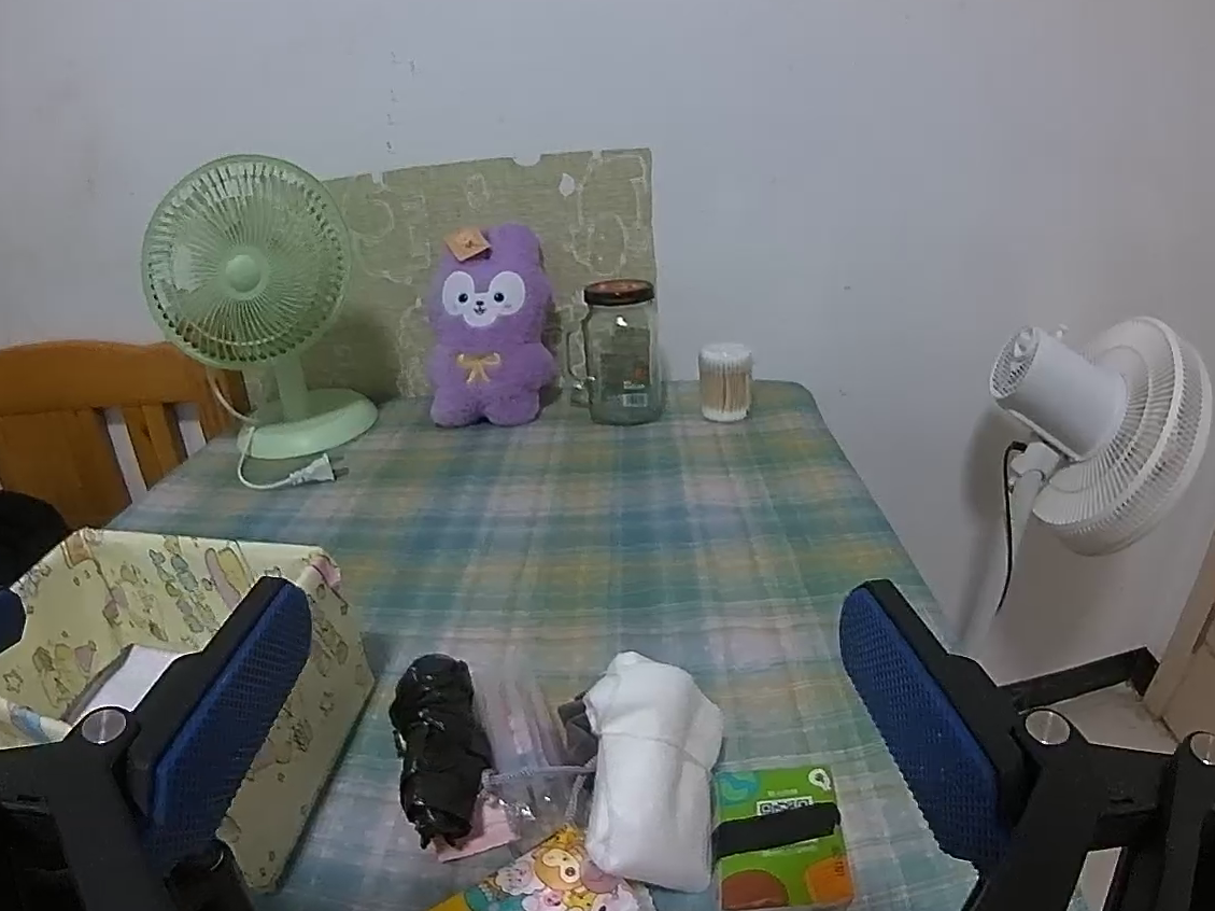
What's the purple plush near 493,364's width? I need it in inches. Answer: Somewhere near 4.8 in.
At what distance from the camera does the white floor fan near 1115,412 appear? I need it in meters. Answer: I'd estimate 0.553 m.
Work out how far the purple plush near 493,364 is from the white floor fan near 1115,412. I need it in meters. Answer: It comes to 0.700 m.
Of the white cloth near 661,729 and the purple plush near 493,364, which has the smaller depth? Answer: The white cloth, by the look of it.
